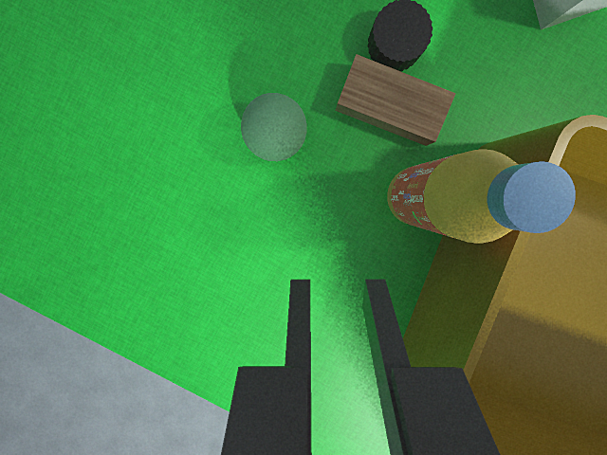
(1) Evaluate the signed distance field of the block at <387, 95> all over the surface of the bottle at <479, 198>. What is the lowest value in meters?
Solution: About 0.018 m.
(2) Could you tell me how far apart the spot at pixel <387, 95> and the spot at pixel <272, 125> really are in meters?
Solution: About 0.099 m.
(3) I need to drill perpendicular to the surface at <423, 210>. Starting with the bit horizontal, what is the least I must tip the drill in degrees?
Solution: About 0°.
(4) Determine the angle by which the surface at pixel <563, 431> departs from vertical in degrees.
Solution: About 0°.
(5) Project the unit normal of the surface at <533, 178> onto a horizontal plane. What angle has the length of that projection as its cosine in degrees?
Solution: About 90°.
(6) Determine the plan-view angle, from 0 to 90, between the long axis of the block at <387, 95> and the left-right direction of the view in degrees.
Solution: About 21°.
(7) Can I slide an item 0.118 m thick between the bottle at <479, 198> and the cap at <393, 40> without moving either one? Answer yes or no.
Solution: No.
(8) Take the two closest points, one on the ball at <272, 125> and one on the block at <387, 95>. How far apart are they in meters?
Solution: About 0.028 m.
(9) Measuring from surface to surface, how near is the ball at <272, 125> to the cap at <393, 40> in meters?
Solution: About 0.077 m.
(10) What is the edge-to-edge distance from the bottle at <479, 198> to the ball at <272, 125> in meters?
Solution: About 0.083 m.
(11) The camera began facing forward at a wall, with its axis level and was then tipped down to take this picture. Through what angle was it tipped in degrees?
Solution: About 84°.
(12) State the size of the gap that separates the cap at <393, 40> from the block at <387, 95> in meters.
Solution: About 0.005 m.
